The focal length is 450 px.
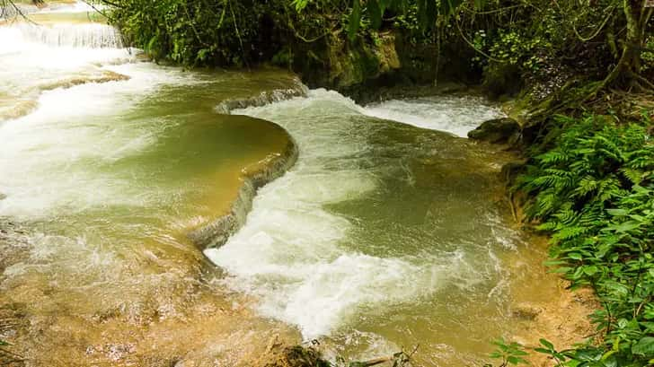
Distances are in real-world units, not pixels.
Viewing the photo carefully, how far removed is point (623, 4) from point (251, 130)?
5.18 m

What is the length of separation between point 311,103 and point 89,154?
4.37 metres

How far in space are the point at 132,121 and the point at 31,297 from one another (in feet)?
13.6

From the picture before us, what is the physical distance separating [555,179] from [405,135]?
289cm

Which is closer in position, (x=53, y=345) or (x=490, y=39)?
(x=53, y=345)

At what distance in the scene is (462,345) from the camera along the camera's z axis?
312 centimetres

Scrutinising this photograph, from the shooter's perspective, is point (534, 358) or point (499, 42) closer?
point (534, 358)

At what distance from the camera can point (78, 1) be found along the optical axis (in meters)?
18.3

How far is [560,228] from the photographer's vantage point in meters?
3.96

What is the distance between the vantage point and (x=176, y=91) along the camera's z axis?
28.1 ft

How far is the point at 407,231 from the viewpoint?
4.60 metres

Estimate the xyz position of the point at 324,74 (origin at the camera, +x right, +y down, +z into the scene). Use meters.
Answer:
(-0.05, -2.44, 10.12)

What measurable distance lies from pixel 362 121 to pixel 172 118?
312cm

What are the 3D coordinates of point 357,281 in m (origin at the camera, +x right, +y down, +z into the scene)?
(0.25, 0.82, 3.76)

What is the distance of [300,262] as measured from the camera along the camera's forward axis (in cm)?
398

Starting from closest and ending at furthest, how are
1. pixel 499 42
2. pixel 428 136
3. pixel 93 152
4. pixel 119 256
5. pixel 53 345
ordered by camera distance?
pixel 53 345 → pixel 119 256 → pixel 93 152 → pixel 428 136 → pixel 499 42

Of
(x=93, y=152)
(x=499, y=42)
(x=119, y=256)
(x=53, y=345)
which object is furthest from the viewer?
(x=499, y=42)

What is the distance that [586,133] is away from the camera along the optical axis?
492cm

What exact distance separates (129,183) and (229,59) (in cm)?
649

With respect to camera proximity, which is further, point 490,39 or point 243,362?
point 490,39

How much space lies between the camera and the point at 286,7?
31.0 feet

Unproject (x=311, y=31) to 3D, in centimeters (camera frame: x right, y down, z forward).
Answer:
(-35, -335, 995)

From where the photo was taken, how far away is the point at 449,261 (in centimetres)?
409
